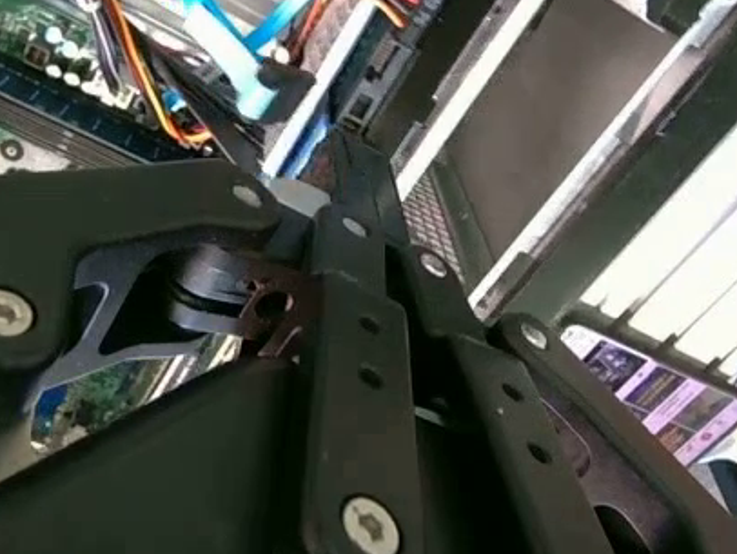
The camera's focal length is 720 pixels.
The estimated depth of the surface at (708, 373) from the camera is 19.7 inches.
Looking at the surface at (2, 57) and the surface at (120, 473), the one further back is the surface at (2, 57).
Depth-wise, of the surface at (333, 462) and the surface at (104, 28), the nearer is the surface at (333, 462).
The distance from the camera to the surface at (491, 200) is 12.3 inches.
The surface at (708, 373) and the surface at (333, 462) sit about 19.3 inches from each other.
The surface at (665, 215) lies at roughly 17.0 inches from the camera.
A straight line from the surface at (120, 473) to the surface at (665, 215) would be 16.5 inches long.
